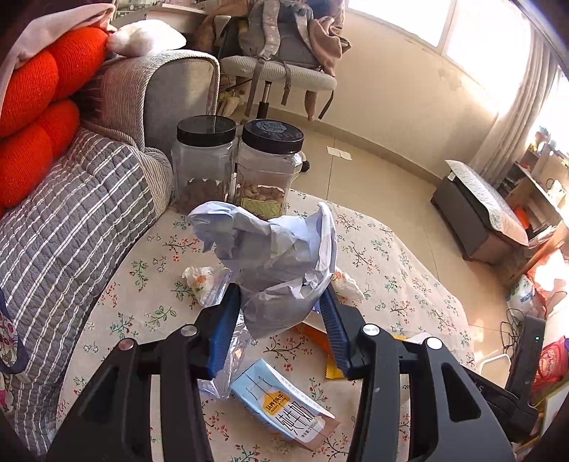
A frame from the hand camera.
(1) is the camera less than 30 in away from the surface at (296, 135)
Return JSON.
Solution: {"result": true}
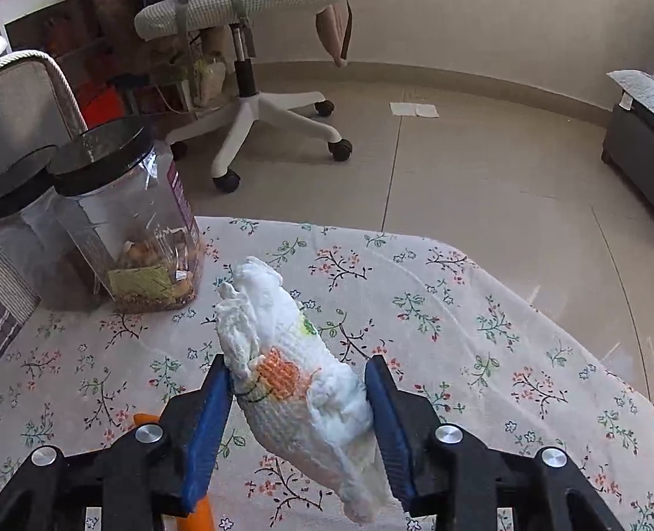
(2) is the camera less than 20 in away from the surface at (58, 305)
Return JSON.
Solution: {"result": true}
